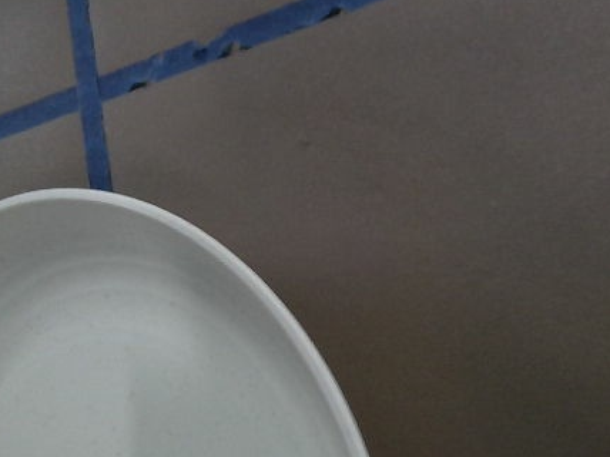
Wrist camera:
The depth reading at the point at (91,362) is 218 millimeters.
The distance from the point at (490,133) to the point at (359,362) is 76 millimeters.
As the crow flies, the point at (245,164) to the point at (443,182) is 65 millimeters.
